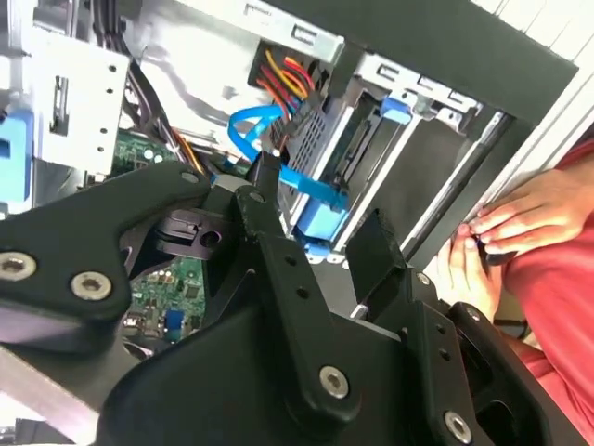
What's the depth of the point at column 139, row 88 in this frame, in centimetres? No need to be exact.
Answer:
20 centimetres
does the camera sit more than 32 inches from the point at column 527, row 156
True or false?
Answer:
false
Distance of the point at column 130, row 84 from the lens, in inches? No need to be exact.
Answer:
8 inches
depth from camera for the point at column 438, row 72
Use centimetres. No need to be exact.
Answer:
18 centimetres
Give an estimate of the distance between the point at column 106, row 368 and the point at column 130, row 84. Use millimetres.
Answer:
180 millimetres
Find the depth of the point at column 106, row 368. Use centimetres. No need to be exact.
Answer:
6 centimetres
